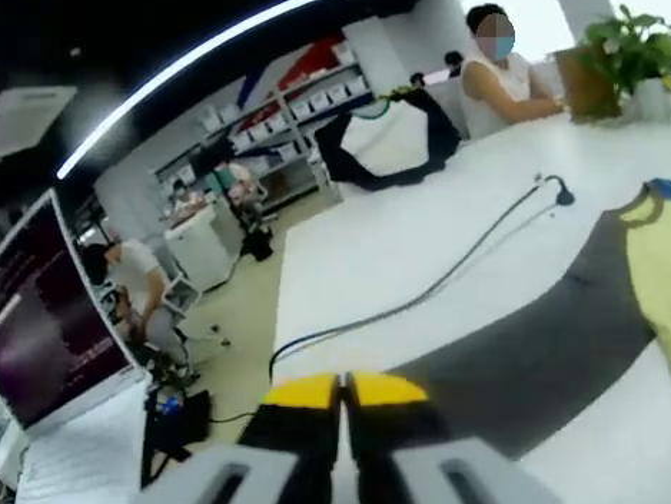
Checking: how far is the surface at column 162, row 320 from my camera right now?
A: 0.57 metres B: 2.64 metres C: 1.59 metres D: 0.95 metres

C

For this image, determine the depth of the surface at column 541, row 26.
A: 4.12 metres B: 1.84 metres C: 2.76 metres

B

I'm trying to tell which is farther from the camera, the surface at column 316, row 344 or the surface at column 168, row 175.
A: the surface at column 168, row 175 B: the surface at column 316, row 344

A

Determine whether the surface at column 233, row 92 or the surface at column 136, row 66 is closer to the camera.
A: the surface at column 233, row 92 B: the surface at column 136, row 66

B

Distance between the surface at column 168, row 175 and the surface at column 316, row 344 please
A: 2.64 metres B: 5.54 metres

B

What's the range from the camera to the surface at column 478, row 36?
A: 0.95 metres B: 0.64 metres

A

